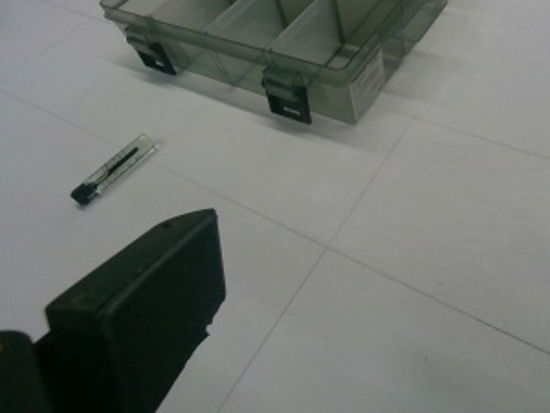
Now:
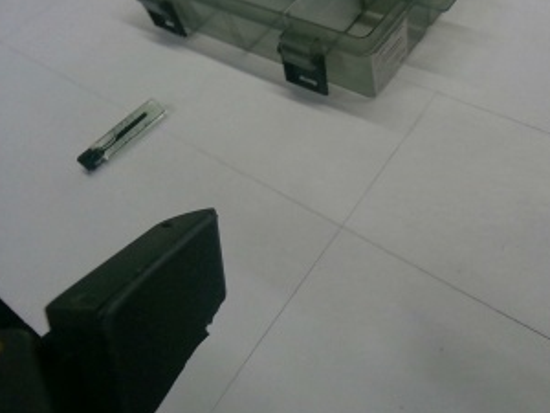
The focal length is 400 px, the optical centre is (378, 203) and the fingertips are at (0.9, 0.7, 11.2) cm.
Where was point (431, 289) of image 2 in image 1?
[414, 302]
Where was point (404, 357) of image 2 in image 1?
[390, 368]
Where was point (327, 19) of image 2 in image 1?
[307, 53]
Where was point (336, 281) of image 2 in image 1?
[323, 300]
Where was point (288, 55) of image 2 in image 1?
[272, 89]
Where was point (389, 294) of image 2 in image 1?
[374, 309]
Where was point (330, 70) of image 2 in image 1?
[312, 100]
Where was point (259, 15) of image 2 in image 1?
[243, 52]
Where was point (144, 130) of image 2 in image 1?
[135, 165]
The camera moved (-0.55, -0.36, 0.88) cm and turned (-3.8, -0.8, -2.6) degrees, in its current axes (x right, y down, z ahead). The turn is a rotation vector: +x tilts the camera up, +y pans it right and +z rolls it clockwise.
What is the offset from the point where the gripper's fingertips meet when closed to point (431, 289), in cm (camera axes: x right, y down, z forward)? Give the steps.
Match in image 1: (414, 302)
Lens distortion: small
Without the rotation = (414, 302) rotated by (3.8, 0.8, 2.6) degrees = (415, 276)
Disparity in x = 415 - 431 = -16 px
Pixels from centre = 415 - 378 = 37 px
Depth = (focal length * move right - pixels from centre * move ahead) / disparity = (400 * (-0.55) - 37 * 0.88) / (-16) = (-220 - 32.56) / (-16) = -252.56 / (-16) = 15.8 cm
Right of the camera = (x - centre x) * depth / focal length = (431 - 378) * 15.8 / 400 = 2.1 cm
Down from the camera = (y - centre y) * depth / focal length = (289 - 203) * 15.8 / 400 = 3.4 cm
Offset = (right, down, depth) - fingertips = (2.1, 3.4, 15.8) - (0.9, 0.7, 11.2) = (1.2, 2.7, 4.6) cm
Is that point where the fingertips would close? no
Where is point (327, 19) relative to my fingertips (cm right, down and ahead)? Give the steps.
Match in image 1: (307, 53)
Lens distortion: small
Without the rotation = (307, 53) rotated by (3.8, 0.8, 2.6) degrees = (318, 19)
Disparity in x = 318 - 327 = -9 px, too small to triangulate
Depth by eye: about 22.7 cm
Right of the camera = (x - centre x) * depth / focal length = (327 - 378) * 22.7 / 400 = -2.9 cm
Down from the camera = (y - centre y) * depth / focal length = (19 - 203) * 22.7 / 400 = -10.4 cm
Offset = (right, down, depth) - fingertips = (-2.9, -10.4, 22.7) - (0.9, 0.7, 11.2) = (-3.8, -11.1, 11.5) cm
Is that point where the fingertips would close? no
